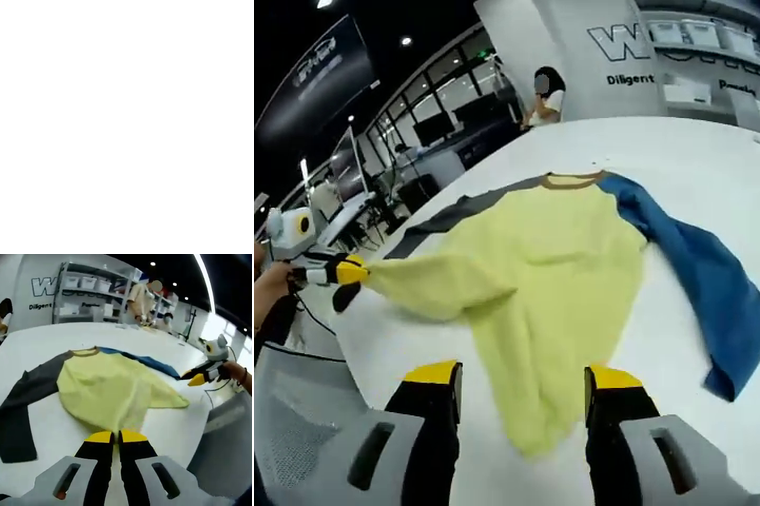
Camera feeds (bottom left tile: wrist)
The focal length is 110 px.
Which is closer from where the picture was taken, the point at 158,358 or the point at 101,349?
the point at 101,349

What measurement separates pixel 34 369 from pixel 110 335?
0.560 metres

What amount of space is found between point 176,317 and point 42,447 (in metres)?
5.663

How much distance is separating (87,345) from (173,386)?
1.356 ft

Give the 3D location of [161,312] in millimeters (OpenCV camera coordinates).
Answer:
(1363, -2466, 3432)

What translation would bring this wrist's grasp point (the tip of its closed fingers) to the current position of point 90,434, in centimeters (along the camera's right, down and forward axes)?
(-5.1, 5.0, 5.7)

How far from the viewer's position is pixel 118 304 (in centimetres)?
273.7

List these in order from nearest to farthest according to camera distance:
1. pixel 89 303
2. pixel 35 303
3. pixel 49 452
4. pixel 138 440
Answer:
pixel 138 440
pixel 49 452
pixel 35 303
pixel 89 303

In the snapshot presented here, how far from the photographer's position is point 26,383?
20.0cm

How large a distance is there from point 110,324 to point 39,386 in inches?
43.39

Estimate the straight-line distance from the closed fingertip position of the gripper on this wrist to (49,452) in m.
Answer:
0.134

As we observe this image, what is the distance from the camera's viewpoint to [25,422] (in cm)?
14.0

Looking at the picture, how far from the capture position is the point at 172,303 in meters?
3.658

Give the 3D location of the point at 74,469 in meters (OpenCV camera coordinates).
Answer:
(-0.029, 0.055, 0.046)

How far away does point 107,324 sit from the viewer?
1.083 metres

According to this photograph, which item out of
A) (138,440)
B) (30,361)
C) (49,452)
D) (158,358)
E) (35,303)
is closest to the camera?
(138,440)

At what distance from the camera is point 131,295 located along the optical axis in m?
1.280

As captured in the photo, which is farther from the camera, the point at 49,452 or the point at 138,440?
the point at 49,452

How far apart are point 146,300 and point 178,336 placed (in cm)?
90.3

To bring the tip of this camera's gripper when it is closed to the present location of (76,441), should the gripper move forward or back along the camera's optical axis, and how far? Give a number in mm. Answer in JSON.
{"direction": "forward", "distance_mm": 37}

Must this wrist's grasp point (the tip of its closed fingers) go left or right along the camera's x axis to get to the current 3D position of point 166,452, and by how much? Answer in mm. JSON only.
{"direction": "right", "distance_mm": 102}

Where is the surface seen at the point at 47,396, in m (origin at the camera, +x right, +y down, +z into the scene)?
(-0.182, 0.041, 0.212)

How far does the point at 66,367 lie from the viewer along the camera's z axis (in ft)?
1.008

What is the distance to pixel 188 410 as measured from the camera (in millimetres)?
307

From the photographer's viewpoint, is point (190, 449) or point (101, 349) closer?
point (190, 449)

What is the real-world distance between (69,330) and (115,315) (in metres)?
2.555

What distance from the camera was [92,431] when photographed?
187 mm
